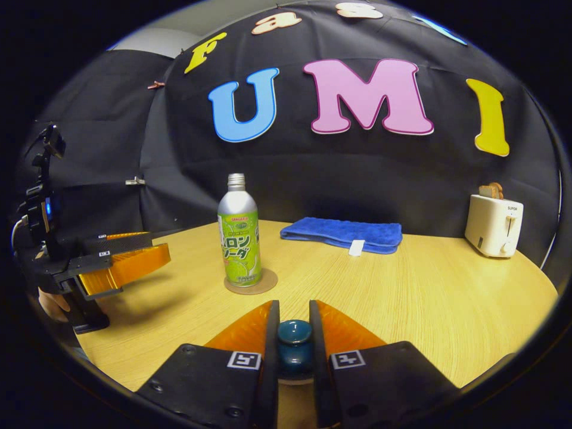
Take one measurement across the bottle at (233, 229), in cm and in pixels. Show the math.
Actual size: about 6.3 cm
Edge pixels: (220, 231), (258, 228)
Size in pixels = sqrt((258 - 220)^2 + (231 - 228)^2) = 38 px
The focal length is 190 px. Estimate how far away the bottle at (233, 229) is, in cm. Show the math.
Depth = focal length * actual size / size in pixels = 190 * 6.3 / 38 = 31.5 cm
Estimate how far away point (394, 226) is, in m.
0.590
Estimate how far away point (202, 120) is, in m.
0.729
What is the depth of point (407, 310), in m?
0.216
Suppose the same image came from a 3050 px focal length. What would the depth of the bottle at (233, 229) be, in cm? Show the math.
Depth = focal length * actual size / size in pixels = 3050 * 6.3 / 38 = 505.7 cm
